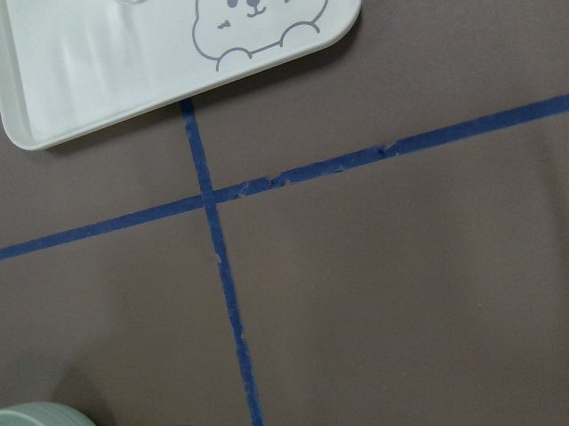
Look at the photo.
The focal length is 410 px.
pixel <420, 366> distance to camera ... 10.3 in.
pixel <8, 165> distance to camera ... 14.4 in.
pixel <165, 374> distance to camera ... 12.6 in.
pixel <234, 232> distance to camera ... 11.8 in.
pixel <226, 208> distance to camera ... 11.8 in.
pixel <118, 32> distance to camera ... 12.7 in.
